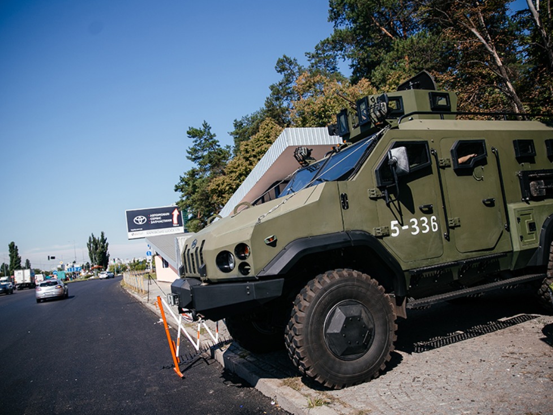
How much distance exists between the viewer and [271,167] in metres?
16.2

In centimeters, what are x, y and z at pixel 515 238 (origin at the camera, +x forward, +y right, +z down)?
(528, 299, 38)

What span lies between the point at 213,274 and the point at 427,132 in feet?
9.98

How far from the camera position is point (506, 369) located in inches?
162

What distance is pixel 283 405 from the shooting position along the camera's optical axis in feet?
13.4

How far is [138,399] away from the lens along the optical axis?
4.99 meters

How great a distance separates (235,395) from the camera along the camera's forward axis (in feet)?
15.5

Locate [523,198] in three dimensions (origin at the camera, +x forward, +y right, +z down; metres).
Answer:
(5.53, 3.23, -0.12)

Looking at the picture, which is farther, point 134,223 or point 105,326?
point 134,223

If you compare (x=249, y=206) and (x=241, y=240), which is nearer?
(x=241, y=240)

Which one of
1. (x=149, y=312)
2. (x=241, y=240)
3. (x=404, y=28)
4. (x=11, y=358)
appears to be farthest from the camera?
(x=404, y=28)

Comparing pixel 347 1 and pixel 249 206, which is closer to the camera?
pixel 249 206

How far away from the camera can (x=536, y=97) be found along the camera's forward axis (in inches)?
572

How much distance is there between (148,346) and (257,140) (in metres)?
22.5

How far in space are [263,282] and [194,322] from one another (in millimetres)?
6021

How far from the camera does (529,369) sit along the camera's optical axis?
4.04 metres

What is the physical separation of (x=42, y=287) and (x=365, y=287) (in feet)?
88.2

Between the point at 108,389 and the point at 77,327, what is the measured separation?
7.55m

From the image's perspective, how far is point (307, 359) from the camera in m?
3.89

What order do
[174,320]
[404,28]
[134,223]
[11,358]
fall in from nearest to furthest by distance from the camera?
1. [11,358]
2. [174,320]
3. [404,28]
4. [134,223]

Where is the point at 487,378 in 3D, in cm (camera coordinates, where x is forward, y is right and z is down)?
(396, 197, 160)

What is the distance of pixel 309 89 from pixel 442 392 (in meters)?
30.3

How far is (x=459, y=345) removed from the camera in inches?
200
